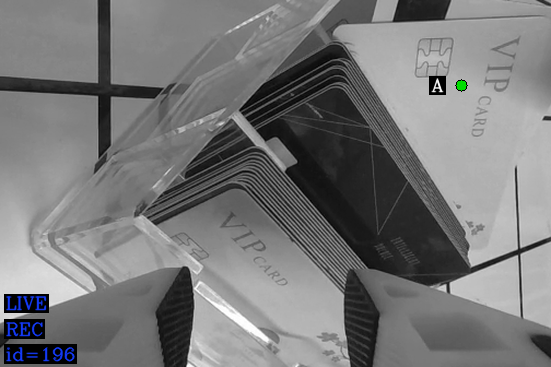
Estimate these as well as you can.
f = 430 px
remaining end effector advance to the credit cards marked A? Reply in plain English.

In the pointing direction, the distance still to close between the jaws and the credit cards marked A is 3.8 cm.

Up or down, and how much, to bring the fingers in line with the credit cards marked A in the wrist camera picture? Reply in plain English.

The up/down offset of the credit cards marked A from the tool axis, in the tool frame, is 3.3 cm up.

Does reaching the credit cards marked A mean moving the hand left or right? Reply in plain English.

The lateral correction needed for the credit cards marked A is to the right.

